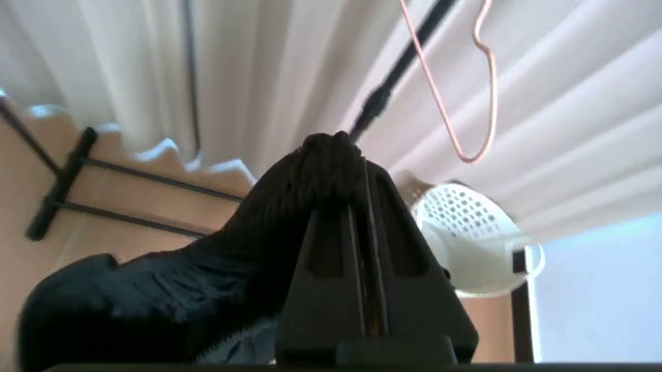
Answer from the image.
<question>From this vantage point, how far off is the point at x=84, y=175? [cm] Number only.</question>
<answer>113.1</answer>
<question>Looking at this photo, what's the depth of the point at x=607, y=63? [cm] Number only.</question>
<answer>61.0</answer>
<question>Estimate how far from the lens the point at x=160, y=72 is. [cm] Number only.</question>
<answer>92.9</answer>
<question>Could you check which is nearer to the camera, the point at x=630, y=186 or the point at x=106, y=109?</question>
<answer>point at x=630, y=186</answer>
<question>Roughly how far is the point at x=71, y=242 from the point at x=607, y=63 in the actual scene? [cm] Number only.</question>
<answer>144.5</answer>
<question>Say the depth of the point at x=559, y=215. [cm] Number only.</question>
<answer>115.6</answer>
